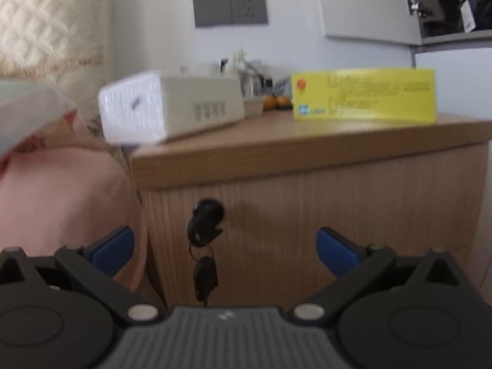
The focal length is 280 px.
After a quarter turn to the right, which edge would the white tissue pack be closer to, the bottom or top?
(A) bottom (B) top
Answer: B
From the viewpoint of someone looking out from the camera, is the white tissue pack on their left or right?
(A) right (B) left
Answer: B
